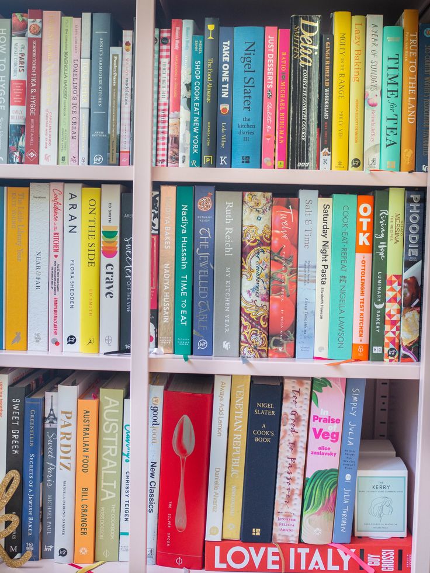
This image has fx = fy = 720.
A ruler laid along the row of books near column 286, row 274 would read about 401mm.
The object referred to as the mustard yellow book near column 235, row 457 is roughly 248mm long.
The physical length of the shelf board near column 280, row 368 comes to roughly 395mm.
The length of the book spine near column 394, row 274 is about 261mm.
